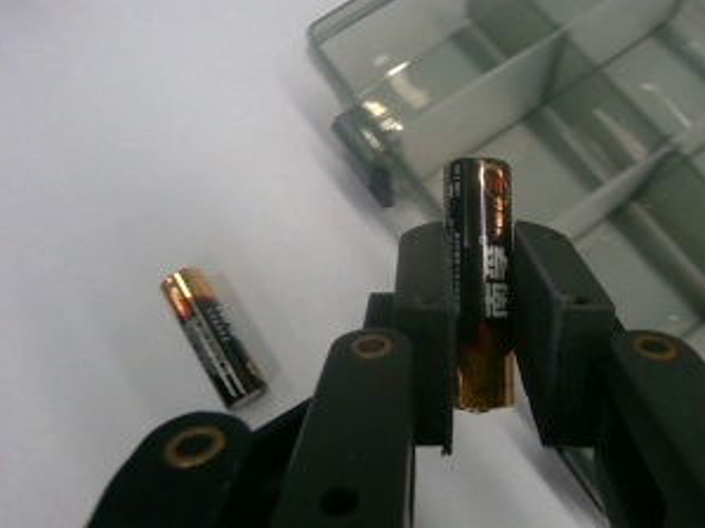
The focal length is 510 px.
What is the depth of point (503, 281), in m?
0.10
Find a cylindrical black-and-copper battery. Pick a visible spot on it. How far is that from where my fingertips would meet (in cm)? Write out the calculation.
Where the fingertips would meet: at (471, 274), depth ~ 11.2 cm
Cylindrical black-and-copper battery: at (234, 375), depth ~ 16.0 cm
Forward = object depth - fingertip depth = 16.0 - 11.2 = 4.8 cm
Right of the fingertips ~ -7.0 cm
Down from the fingertips ~ 3.5 cm
Total distance = sqrt(forward**2 + right**2 + down**2) = sqrt(4.8**2 + (-7.0)**2 + 3.5**2) = 9.2 cm
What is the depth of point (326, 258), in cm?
18.3
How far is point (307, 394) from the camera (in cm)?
16.9
